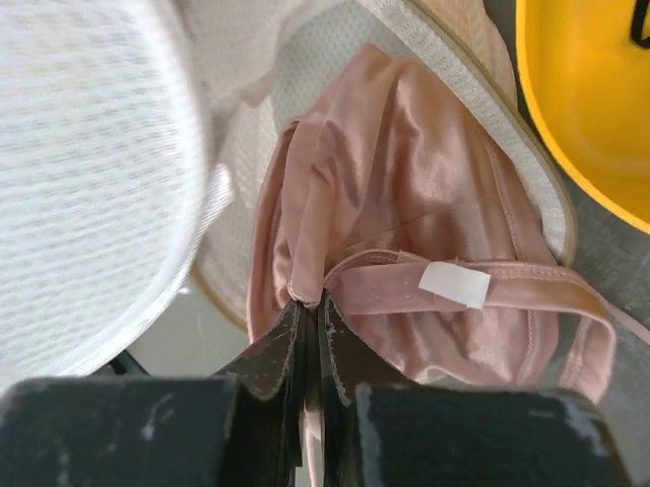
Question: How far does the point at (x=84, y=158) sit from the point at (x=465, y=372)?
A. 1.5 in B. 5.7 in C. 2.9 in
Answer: B. 5.7 in

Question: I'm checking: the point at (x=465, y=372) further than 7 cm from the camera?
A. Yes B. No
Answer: A. Yes

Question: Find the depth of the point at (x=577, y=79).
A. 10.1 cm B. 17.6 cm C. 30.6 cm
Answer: B. 17.6 cm

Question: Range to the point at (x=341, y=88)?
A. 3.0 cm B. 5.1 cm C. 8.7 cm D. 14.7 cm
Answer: D. 14.7 cm

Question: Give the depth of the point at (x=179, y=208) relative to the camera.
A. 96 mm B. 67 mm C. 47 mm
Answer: A. 96 mm

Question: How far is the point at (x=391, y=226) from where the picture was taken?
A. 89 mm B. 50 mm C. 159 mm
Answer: C. 159 mm

